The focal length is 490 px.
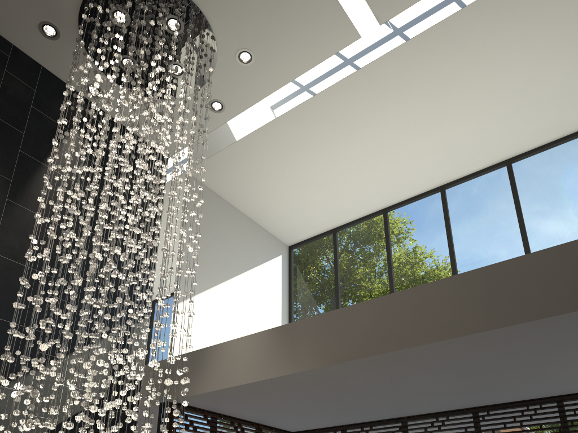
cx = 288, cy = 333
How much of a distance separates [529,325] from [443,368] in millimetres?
996

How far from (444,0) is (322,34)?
113cm

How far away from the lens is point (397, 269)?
679 centimetres

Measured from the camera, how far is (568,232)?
5560 millimetres

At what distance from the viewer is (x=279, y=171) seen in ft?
21.2

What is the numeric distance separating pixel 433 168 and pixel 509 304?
144 inches

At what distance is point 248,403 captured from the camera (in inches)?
211

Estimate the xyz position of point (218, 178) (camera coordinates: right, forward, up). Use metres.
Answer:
(-0.96, 6.61, 2.10)

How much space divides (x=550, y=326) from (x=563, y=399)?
2085 millimetres

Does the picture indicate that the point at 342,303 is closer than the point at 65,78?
No

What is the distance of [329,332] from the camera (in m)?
4.23

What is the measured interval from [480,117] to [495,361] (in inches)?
126

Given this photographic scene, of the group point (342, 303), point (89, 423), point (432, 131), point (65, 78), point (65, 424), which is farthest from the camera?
point (342, 303)

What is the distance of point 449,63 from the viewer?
4.99 m

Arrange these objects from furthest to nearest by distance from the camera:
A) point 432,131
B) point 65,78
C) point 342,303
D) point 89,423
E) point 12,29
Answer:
point 342,303
point 432,131
point 65,78
point 12,29
point 89,423

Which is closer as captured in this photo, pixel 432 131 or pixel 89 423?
pixel 89 423

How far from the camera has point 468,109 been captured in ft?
18.1

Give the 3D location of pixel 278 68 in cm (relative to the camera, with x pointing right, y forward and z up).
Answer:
(-11, 503, 274)

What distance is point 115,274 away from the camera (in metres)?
3.27

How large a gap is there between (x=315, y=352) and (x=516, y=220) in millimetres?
3448

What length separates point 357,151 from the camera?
615cm

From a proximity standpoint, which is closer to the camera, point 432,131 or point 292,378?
point 292,378

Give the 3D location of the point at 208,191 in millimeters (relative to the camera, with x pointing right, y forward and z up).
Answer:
(-1118, 6765, 1967)
